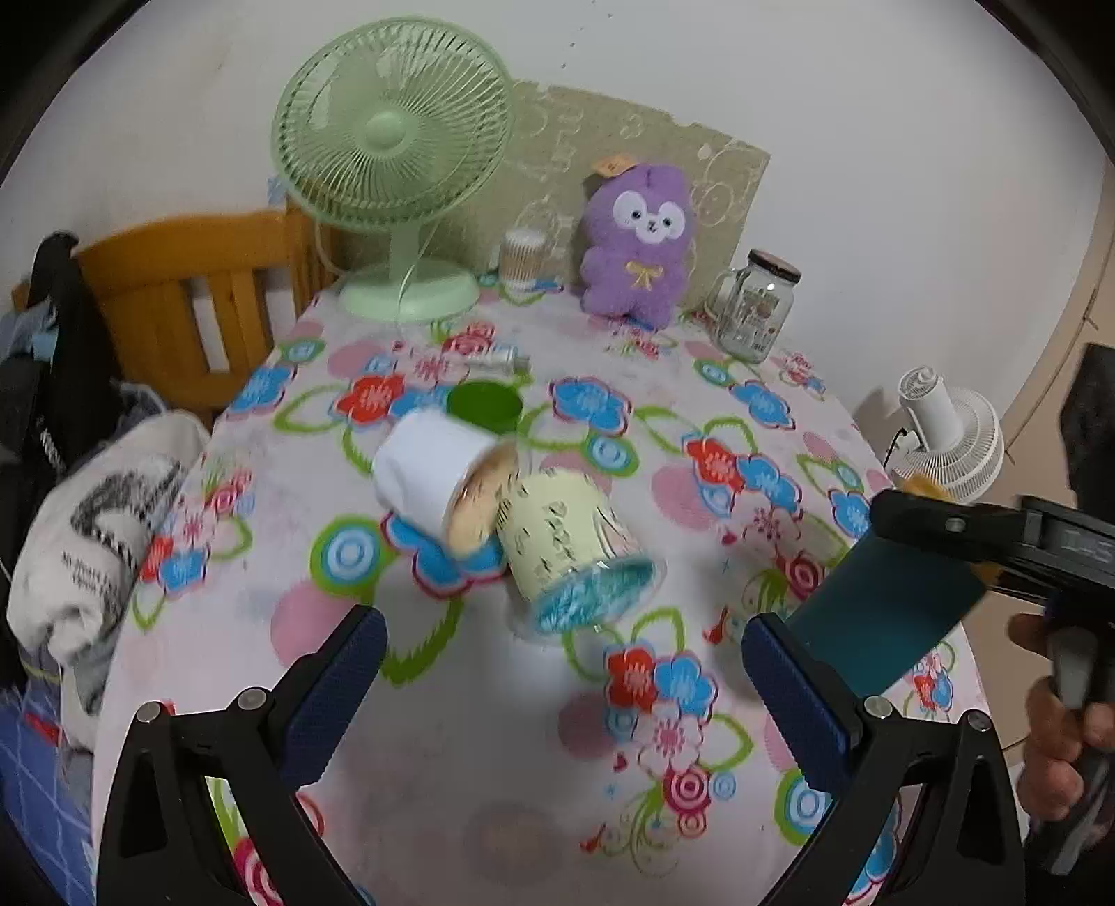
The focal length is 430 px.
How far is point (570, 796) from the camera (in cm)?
16.9
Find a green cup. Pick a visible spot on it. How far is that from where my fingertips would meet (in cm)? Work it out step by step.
Where the fingertips would meet: pixel (560, 597), depth ≈ 13.1 cm
Green cup: pixel (485, 406), depth ≈ 28.5 cm
Ahead = object depth - fingertip depth = 28.5 - 13.1 = 15.4 cm
Right of the fingertips ≈ -5.1 cm
Down from the fingertips ≈ -8.8 cm
Total distance = sqrt(ahead^2 + right^2 + down^2) = sqrt(15.4^2 + (-5.1)^2 + (-8.8)^2) = 18.5 cm
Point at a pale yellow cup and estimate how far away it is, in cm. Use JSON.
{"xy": [572, 541], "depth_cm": 18.9}
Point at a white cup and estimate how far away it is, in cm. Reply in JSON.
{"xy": [436, 474], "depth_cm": 20.9}
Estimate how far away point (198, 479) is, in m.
0.236
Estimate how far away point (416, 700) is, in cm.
18.8
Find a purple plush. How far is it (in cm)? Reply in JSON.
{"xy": [638, 244], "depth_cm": 44.3}
